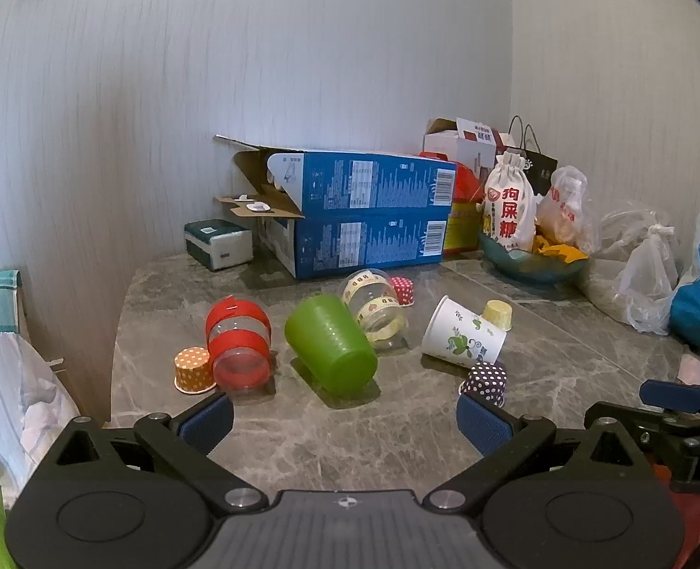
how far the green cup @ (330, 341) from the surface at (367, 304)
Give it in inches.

3.6

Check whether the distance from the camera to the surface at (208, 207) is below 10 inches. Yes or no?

No.

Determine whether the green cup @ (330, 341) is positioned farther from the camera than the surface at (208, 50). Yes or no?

No.

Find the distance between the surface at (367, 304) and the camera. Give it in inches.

15.1

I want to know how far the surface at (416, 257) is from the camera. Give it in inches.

25.7

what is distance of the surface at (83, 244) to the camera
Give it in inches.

21.7

